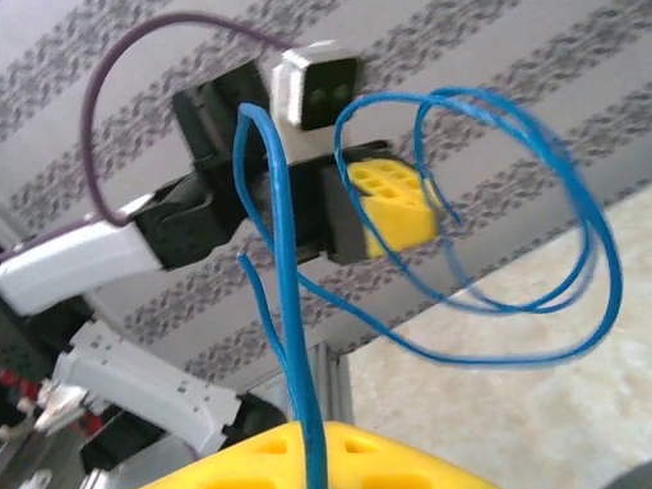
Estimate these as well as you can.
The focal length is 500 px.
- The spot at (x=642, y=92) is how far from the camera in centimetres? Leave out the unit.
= 74.9
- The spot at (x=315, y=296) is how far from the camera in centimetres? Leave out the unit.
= 86.5
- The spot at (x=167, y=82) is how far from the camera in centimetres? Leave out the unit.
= 71.9
